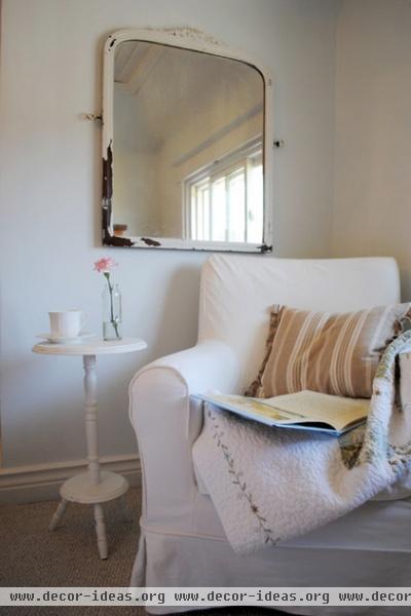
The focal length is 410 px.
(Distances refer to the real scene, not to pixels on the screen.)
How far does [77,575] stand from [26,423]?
57 centimetres

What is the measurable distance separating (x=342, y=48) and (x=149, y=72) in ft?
2.98

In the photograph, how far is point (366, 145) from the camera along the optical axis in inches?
67.3

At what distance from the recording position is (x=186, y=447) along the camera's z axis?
2.87ft

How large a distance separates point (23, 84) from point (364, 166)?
1.34 meters

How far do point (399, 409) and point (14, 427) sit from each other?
1.25 m

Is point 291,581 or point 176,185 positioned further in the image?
point 176,185

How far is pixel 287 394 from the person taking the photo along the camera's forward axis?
116 cm

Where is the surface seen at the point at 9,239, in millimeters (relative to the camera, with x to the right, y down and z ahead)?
(-677, -236, 1416)

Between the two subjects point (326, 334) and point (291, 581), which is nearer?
point (291, 581)

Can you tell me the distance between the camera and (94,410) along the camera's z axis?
1.26 meters

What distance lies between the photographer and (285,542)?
823mm

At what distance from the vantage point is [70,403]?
4.96ft

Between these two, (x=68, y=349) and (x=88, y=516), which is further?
(x=88, y=516)

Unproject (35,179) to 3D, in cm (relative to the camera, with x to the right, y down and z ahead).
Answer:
(-60, -45, 143)

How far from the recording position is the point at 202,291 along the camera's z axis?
148cm

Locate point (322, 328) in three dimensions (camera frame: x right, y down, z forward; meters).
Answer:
(0.36, 0.06, 1.26)

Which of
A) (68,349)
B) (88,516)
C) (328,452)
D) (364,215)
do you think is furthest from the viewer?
(364,215)

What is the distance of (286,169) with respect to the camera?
1798mm

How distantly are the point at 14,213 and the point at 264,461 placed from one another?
3.87 feet

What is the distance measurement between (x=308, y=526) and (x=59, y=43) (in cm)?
166

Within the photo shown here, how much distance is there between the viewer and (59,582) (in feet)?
3.44

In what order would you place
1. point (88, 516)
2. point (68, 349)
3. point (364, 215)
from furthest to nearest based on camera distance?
point (364, 215)
point (88, 516)
point (68, 349)
